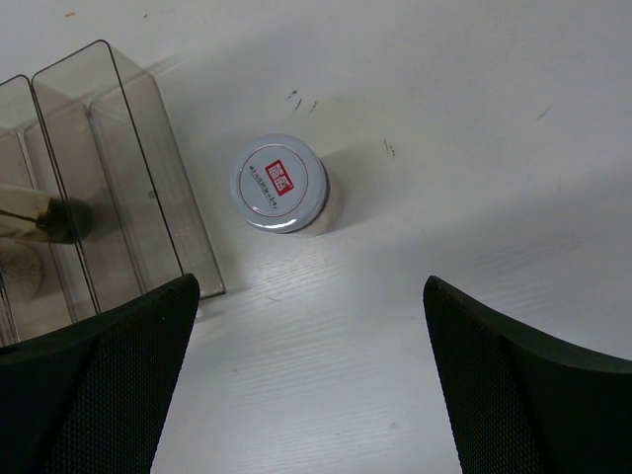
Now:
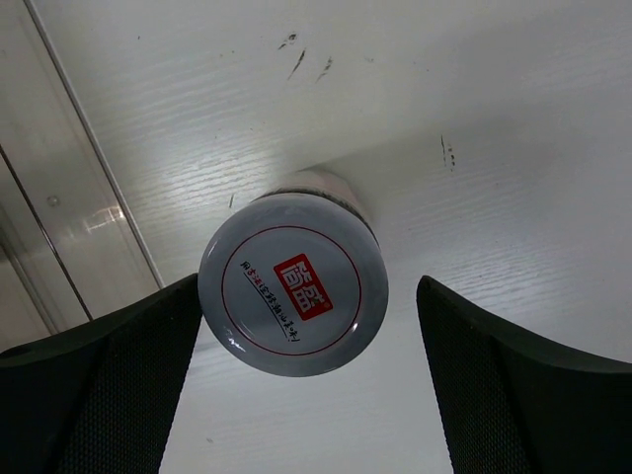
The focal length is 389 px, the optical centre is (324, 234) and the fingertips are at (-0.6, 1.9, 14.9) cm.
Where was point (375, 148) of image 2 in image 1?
[343, 149]
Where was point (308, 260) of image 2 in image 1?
[281, 162]
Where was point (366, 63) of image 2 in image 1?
[337, 102]
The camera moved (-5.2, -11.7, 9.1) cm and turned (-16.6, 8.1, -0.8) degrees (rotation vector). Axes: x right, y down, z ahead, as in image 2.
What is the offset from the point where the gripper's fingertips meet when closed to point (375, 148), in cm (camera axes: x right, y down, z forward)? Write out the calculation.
Match in image 1: (343, 149)
Lens distortion: small
Without the rotation = (343, 149) rotated by (16.6, -8.1, 0.8) degrees = (289, 18)
Shift in y = 18 - 148 = -130 px
Pixels from centre = 18 - 234 = -216 px
Depth = (focal length × move down - pixels from centre × move ahead) / shift = (389 × (-11.7) - (-216) × 9.1) / (-130) = (-4551.3 - (-1965.6)) / (-130) = -2585.7 / (-130) = 19.9 cm
Right of the camera = (x - centre x) × depth / focal length = (375 - 324) × 19.9 / 389 = 2.6 cm
Down from the camera = (y - centre y) × depth / focal length = (148 - 234) × 19.9 / 389 = -4.4 cm
Offset = (right, down, depth) - fingertips = (2.6, -4.4, 19.9) - (-0.6, 1.9, 14.9) = (3.2, -6.3, 5.0) cm
Is that point where the fingertips would close? no
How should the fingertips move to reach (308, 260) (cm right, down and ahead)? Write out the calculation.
Match in image 1: (281, 162)
Lens distortion: small
Without the rotation = (281, 162) rotated by (16.6, -8.1, 0.8) degrees = (218, 30)
Shift in y = 30 - 260 = -230 px
Pixels from centre = 30 - 234 = -204 px
Depth = (focal length × move down - pixels from centre × move ahead) / shift = (389 × (-11.7) - (-204) × 9.1) / (-230) = (-4551.3 - (-1856.4)) / (-230) = -2694.9 / (-230) = 11.7 cm
Right of the camera = (x - centre x) × depth / focal length = (308 - 324) × 11.7 / 389 = -0.5 cm
Down from the camera = (y - centre y) × depth / focal length = (260 - 234) × 11.7 / 389 = 0.8 cm
Offset = (right, down, depth) - fingertips = (-0.5, 0.8, 11.7) - (-0.6, 1.9, 14.9) = (0.1, -1.1, -3.2) cm
Is that point where the fingertips would close? no
